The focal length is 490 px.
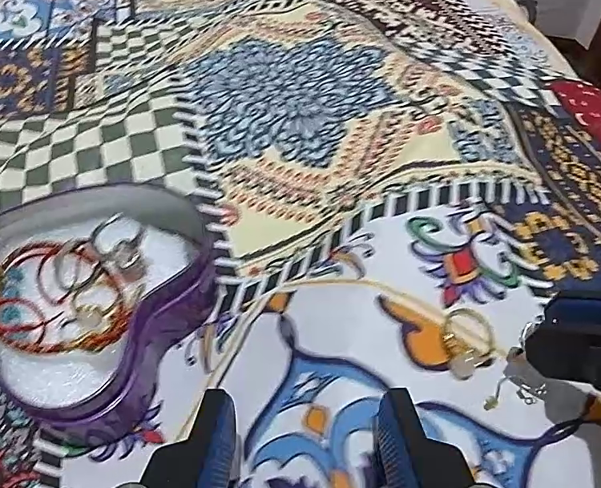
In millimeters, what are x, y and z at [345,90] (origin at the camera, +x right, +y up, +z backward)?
(26, 89, -275)

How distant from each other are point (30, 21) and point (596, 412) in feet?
1.63

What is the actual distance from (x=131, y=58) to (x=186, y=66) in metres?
0.10

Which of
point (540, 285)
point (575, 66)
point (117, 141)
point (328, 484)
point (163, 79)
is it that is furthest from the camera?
point (575, 66)

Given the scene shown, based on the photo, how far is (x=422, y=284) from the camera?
0.17m

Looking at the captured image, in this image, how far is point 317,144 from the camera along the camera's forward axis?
9.94 inches

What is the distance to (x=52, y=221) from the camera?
188 millimetres

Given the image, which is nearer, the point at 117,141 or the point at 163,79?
the point at 117,141

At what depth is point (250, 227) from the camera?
8.77 inches

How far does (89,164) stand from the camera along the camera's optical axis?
0.773 feet

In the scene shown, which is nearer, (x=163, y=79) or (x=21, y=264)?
(x=21, y=264)

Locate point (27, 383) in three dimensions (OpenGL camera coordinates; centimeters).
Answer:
(-9.1, -4.5, -14.0)

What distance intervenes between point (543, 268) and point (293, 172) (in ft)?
0.41

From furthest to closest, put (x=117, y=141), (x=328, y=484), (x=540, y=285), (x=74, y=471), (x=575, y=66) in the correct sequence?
(x=575, y=66) → (x=117, y=141) → (x=540, y=285) → (x=74, y=471) → (x=328, y=484)

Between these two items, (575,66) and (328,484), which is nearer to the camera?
(328,484)

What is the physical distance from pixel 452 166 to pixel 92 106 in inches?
9.34

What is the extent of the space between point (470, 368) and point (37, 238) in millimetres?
174

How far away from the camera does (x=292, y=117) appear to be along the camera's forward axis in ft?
0.86

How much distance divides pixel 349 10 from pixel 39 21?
28.1 cm

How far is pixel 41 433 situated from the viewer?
0.16m

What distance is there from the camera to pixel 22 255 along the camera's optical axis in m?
0.18

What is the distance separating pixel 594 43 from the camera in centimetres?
178.0

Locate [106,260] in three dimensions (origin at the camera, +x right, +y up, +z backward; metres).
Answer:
(-0.075, -0.006, -0.180)
